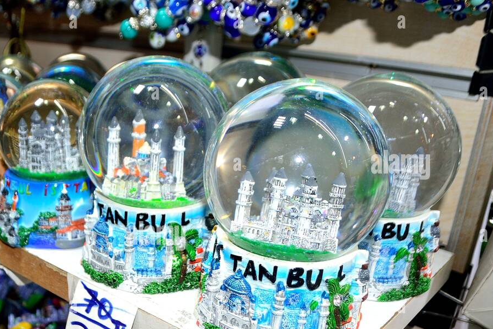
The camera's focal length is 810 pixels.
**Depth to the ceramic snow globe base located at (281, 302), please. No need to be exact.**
~14 inches.

